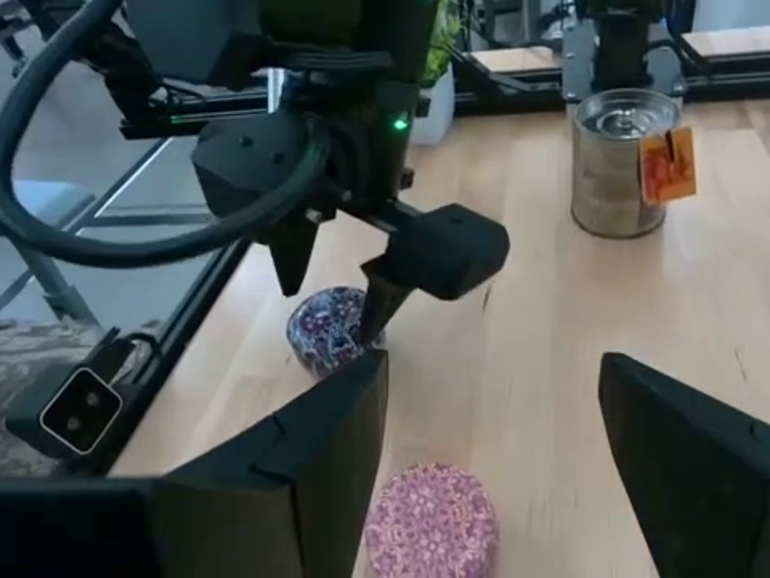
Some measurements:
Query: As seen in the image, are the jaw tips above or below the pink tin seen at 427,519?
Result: above
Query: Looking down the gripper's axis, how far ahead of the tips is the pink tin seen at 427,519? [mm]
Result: ~91 mm
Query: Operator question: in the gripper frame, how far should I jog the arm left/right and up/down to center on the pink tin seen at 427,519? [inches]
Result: left by 0.9 in, then down by 5.1 in
